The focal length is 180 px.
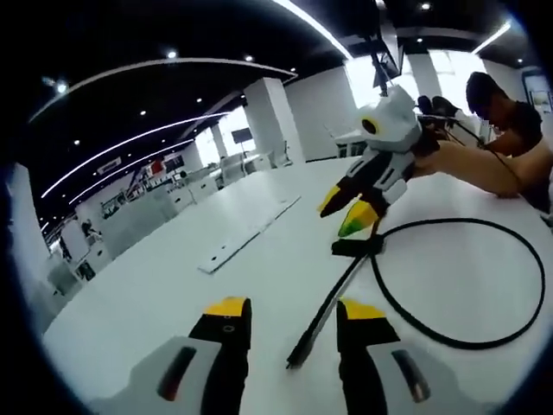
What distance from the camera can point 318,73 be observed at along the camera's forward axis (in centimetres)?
394.0

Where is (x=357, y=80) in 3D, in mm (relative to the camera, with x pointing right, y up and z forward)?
(1693, 3369, 3546)

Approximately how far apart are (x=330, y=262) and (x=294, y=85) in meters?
5.76

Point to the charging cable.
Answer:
(449, 333)

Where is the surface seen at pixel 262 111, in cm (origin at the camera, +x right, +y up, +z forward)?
(-69.2, 242.1, 384.2)

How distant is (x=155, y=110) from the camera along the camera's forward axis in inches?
113.86

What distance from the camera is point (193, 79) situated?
2578mm

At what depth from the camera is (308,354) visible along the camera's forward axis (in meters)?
0.12

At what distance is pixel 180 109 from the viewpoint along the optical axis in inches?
143.52

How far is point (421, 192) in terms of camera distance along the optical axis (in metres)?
0.29

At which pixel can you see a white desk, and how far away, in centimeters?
(155, 294), 23.2 centimeters

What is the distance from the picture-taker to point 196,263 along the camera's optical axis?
0.30 metres

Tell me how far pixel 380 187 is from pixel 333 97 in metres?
5.10

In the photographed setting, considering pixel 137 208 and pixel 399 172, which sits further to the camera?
pixel 137 208

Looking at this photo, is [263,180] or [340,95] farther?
[340,95]

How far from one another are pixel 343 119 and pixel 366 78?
138.9cm

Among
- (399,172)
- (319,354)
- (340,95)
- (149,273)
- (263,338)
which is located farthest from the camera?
(340,95)

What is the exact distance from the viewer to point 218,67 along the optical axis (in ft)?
8.43

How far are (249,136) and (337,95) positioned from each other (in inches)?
102.99
